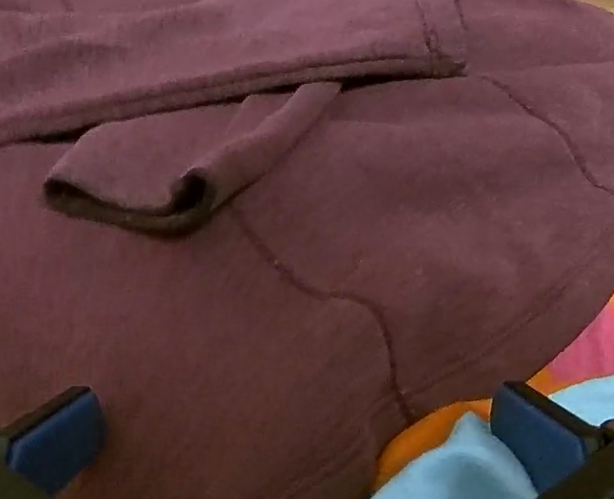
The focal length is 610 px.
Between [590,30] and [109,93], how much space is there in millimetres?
245

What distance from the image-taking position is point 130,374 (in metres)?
0.17

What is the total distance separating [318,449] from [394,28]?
0.18m

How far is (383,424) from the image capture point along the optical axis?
0.16 m

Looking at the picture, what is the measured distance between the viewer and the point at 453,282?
0.643 feet

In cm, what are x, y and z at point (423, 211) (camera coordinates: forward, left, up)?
(21.3, -4.1, 1.4)

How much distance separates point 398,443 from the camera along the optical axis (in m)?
0.15

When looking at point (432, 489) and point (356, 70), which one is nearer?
point (432, 489)

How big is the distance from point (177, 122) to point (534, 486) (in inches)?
7.43

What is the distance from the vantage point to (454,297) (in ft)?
0.63

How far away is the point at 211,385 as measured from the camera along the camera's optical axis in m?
0.17

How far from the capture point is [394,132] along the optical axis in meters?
0.23

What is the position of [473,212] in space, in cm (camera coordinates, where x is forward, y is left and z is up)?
(21.6, -6.1, 1.3)

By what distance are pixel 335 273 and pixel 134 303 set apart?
6.4cm

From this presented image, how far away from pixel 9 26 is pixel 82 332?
0.20 m

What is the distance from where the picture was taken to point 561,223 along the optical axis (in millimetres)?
214

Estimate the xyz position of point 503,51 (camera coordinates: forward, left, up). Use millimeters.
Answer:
(279, -98, 98)

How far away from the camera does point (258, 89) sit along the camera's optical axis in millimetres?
245

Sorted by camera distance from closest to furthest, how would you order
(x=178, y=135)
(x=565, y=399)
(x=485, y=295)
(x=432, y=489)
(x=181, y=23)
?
(x=432, y=489) → (x=565, y=399) → (x=485, y=295) → (x=178, y=135) → (x=181, y=23)

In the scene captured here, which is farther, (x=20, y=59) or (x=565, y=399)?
(x=20, y=59)

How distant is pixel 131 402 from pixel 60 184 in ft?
0.33

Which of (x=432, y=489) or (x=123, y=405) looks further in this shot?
(x=123, y=405)

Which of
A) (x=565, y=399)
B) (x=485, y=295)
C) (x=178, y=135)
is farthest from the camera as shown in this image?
(x=178, y=135)
